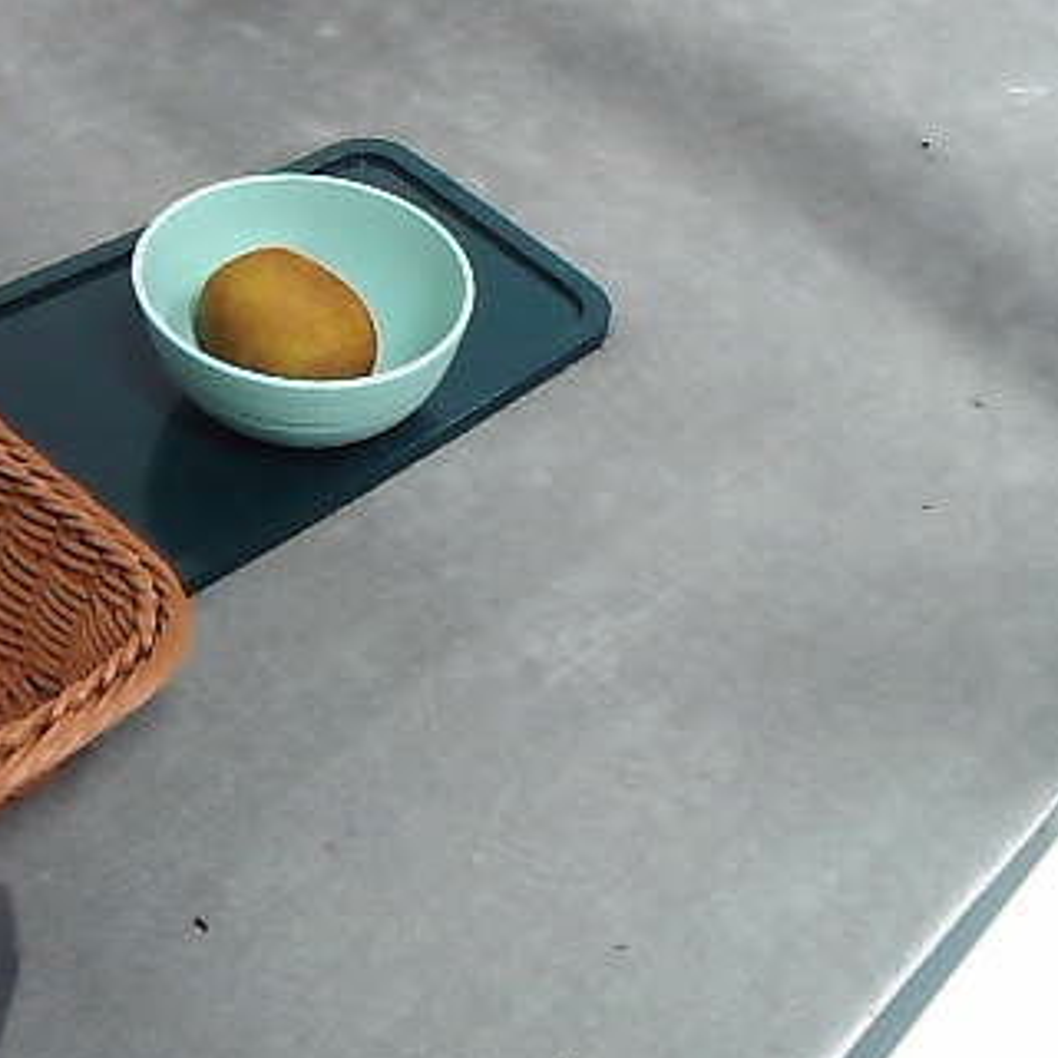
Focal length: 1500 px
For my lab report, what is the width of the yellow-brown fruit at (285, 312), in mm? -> approximately 62mm
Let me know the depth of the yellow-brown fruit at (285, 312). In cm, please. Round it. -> approximately 54cm
